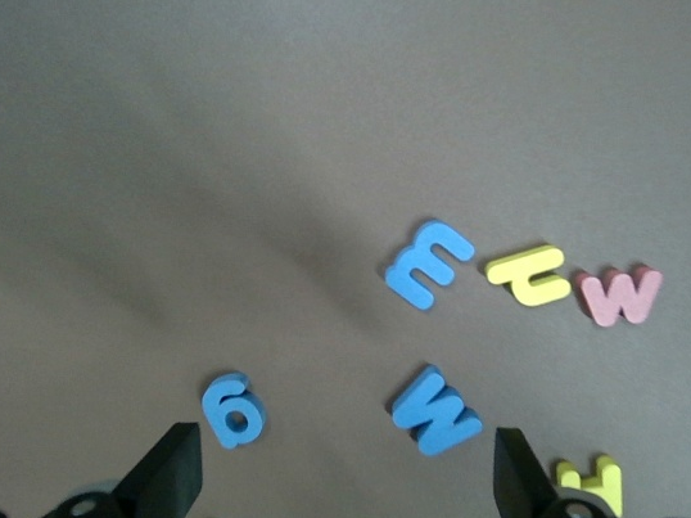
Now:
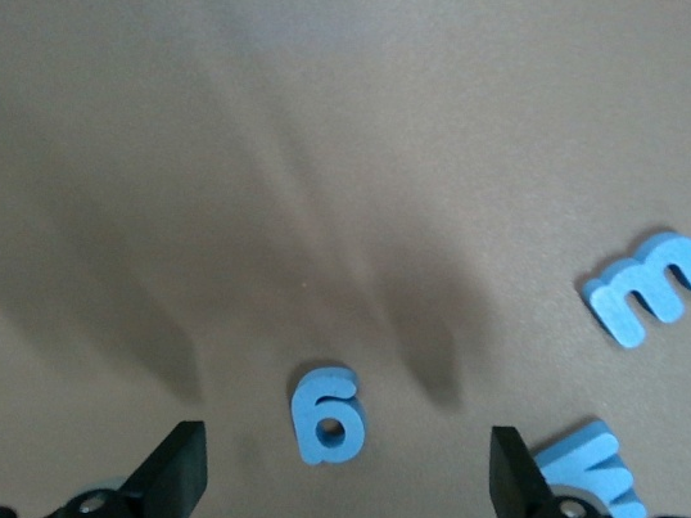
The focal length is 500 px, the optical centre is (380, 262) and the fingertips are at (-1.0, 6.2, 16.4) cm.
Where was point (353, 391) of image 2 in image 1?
[244, 387]
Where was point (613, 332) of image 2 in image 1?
[410, 301]
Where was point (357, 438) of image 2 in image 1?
[257, 423]
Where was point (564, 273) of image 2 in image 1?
[367, 265]
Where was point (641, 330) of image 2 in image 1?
[430, 295]
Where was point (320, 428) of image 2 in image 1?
[229, 419]
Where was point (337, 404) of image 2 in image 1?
[236, 399]
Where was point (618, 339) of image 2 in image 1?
[416, 305]
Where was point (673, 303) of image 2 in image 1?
[446, 270]
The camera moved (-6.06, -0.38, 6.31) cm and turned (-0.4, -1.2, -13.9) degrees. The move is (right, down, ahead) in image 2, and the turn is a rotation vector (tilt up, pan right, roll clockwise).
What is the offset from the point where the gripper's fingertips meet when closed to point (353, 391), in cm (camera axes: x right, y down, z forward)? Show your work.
Same point in image 1: (244, 387)
Lens distortion: small
Corrected for the turn = (244, 387) rotated by (0.4, 1.2, 13.9) degrees = (230, 348)
Parallax in x = 230 - 353 = -123 px
Pixels from centre = 230 - 380 = -150 px
Depth = (focal length * move right - pixels from centre * move ahead) / parallax = (500 * (-6.06) - (-150) * 6.31) / (-123) = (-3030 - (-946.5)) / (-123) = -2083.5 / (-123) = 16.9 cm
Right of the camera = (x - centre x) * depth / focal length = (353 - 380) * 16.9 / 500 = -0.9 cm
Down from the camera = (y - centre y) * depth / focal length = (391 - 262) * 16.9 / 500 = 4.4 cm
Offset = (right, down, depth) - fingertips = (-0.9, 4.4, 16.9) - (-1.0, 6.2, 16.4) = (0.1, -1.8, 0.5) cm
Between the fingers? no
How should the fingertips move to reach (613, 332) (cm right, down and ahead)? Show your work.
Same point in image 1: (410, 301)
Lens distortion: small
Corrected for the turn = (410, 301) rotated by (0.4, 1.2, 13.9) degrees = (411, 305)
Parallax in x = 411 - 613 = -202 px
Pixels from centre = 411 - 380 = 31 px
Depth = (focal length * move right - pixels from centre * move ahead) / parallax = (500 * (-6.06) - 31 * 6.31) / (-202) = (-3030 - 195.61) / (-202) = -3225.61 / (-202) = 16.0 cm
Right of the camera = (x - centre x) * depth / focal length = (613 - 380) * 16.0 / 500 = 7.5 cm
Down from the camera = (y - centre y) * depth / focal length = (332 - 262) * 16.0 / 500 = 2.2 cm
Offset = (right, down, depth) - fingertips = (7.5, 2.2, 16.0) - (-1.0, 6.2, 16.4) = (8.5, -4.0, -0.4) cm
Between the fingers? no
